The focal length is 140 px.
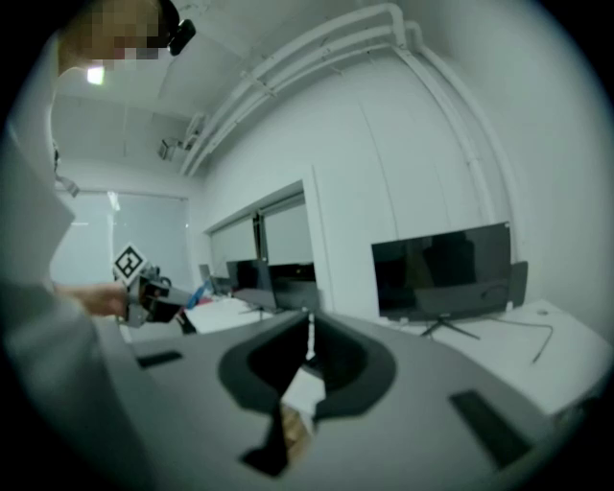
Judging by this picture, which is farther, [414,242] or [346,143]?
[346,143]

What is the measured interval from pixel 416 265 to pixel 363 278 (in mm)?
396

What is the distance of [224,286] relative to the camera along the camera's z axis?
1.82 m

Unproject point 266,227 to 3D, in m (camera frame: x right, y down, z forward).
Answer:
(-0.503, -0.170, 1.591)

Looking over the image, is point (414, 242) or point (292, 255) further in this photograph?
point (292, 255)

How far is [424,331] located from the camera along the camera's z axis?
52.7 centimetres

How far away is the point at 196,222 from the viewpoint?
84.33 inches

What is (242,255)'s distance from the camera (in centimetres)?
179.5

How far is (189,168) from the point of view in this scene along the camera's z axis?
6.734 ft

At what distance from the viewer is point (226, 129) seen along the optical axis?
1.36 metres

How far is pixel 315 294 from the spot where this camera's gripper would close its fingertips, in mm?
895

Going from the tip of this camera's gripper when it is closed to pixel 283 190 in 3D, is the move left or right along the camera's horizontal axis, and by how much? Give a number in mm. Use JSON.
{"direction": "left", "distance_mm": 235}

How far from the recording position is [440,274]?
1.539 ft

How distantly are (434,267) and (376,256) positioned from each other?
9.82 inches

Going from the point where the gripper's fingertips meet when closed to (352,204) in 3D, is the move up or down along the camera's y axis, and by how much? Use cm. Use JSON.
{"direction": "up", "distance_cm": 30.0}

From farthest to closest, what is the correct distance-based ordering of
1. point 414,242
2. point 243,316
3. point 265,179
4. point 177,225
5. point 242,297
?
point 177,225 → point 265,179 → point 242,297 → point 243,316 → point 414,242

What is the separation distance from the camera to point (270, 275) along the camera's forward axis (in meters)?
0.91

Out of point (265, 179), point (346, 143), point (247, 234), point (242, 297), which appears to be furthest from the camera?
point (247, 234)

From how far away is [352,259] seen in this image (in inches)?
35.94

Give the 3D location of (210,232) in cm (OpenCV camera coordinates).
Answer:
(-180.6, -18.4, 230.9)

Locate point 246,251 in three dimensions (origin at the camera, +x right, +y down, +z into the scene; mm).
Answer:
(-822, 114, 1749)

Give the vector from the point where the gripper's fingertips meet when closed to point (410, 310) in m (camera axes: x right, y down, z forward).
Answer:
(0.457, 0.254, 0.442)

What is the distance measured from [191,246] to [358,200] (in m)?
2.60

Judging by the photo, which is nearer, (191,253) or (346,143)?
(346,143)

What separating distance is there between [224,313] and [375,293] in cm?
129.2

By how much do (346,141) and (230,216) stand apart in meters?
1.56

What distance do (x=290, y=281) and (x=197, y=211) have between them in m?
2.33
